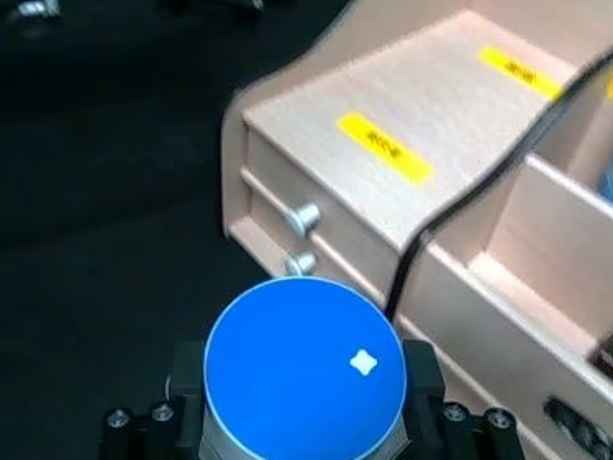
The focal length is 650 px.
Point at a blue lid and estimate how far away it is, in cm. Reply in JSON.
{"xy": [335, 408], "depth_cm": 14.2}
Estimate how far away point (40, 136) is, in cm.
40.6
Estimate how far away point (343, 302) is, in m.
0.156
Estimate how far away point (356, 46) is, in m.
0.334
